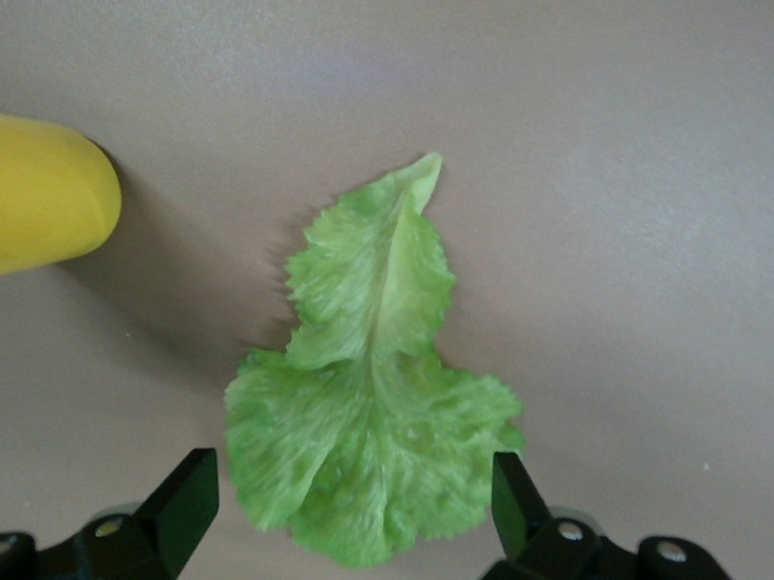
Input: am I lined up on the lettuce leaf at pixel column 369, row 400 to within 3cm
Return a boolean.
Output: true
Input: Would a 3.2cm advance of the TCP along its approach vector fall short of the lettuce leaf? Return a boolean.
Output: false
